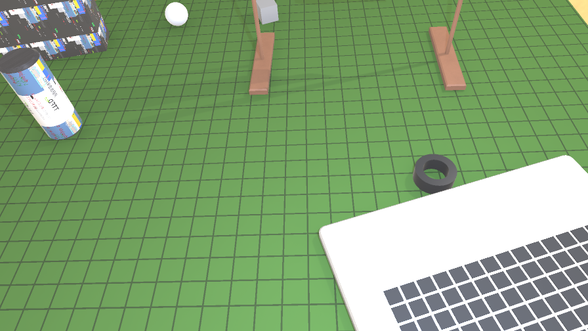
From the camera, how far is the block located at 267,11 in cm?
78.4 cm.
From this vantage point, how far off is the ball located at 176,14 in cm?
78.5 cm.
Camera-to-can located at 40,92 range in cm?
56.7 cm.
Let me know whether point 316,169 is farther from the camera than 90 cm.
No.
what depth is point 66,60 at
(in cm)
76.8 cm.
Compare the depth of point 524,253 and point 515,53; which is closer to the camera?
Point 524,253.
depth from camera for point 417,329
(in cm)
41.4 cm.
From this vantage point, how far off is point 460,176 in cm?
54.5 cm.
